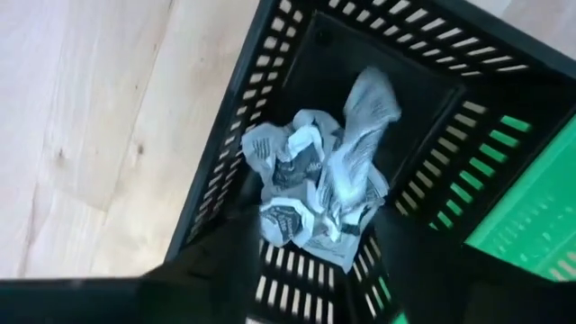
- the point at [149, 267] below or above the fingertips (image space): below
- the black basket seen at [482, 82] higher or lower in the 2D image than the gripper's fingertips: higher
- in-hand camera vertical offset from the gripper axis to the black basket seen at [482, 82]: 4.6 centimetres up
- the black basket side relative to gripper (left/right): right
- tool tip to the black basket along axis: 3.2 centimetres
